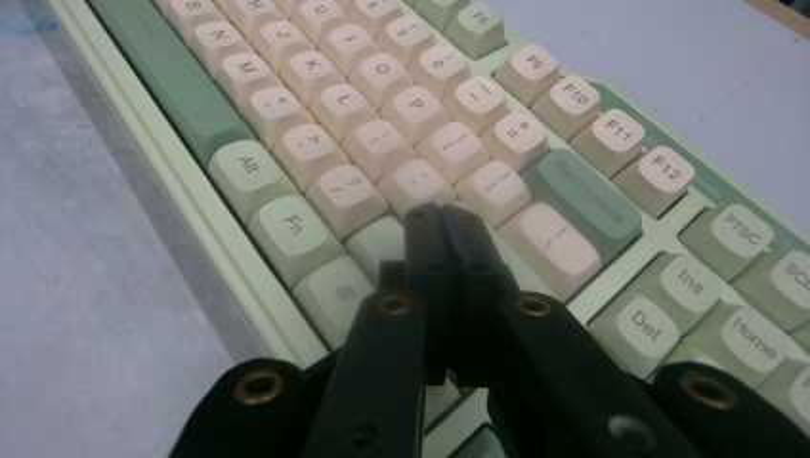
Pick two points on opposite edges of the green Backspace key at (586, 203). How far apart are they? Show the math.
Physical size: about 3.6 cm
Endpoints: (541, 160), (629, 245)
Size in pixels = sqrt((629 - 541)^2 + (245 - 160)^2) = 122 px
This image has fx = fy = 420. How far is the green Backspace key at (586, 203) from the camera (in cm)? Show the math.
Distance = focal length * physical size / size in pixels = 420 * 3.6 / 122 = 12.4 cm
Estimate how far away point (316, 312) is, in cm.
10.1
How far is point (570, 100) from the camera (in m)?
0.139
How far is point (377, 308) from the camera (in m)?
0.072
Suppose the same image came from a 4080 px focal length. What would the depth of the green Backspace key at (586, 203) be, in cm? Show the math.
Distance = focal length * physical size / size in pixels = 4080 * 3.6 / 122 = 120.4 cm
